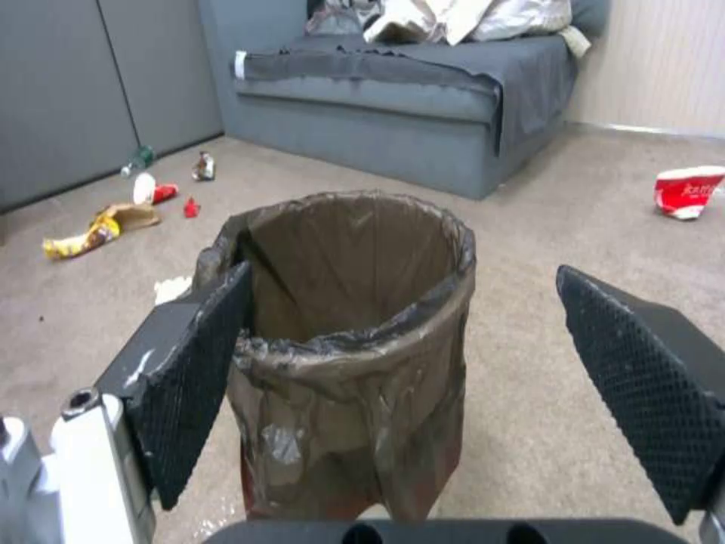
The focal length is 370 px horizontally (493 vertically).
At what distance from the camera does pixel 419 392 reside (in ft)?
0.93

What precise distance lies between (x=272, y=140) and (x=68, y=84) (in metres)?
0.76

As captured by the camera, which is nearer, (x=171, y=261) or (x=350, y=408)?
(x=350, y=408)

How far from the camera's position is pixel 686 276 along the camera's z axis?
2.295 ft

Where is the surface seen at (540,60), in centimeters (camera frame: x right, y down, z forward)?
(49.2, -45.3, 101.4)

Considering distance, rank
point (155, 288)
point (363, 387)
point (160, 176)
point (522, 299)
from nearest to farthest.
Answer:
point (363, 387)
point (522, 299)
point (155, 288)
point (160, 176)

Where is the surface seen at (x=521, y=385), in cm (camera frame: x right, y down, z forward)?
(23.7, 12.0, 55.1)

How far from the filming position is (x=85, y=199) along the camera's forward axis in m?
1.37

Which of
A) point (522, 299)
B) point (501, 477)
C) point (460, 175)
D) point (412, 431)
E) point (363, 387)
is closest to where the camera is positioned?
point (363, 387)

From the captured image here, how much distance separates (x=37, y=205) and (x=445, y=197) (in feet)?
4.92

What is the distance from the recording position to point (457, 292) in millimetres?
287

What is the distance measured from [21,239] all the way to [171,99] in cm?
73.1

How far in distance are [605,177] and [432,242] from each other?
941mm

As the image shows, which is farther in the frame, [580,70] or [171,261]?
[580,70]

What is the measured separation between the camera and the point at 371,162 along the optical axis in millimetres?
1243

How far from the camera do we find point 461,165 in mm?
1019

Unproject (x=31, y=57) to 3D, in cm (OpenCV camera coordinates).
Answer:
(-116.5, -58.3, 128.3)

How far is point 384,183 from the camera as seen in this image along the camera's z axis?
3.924 feet

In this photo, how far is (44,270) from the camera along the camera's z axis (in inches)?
38.74

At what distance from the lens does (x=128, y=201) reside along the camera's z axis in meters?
1.31

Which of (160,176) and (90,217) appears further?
(160,176)

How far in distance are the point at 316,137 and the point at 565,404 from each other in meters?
1.11

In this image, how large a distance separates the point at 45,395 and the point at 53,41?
3.868ft
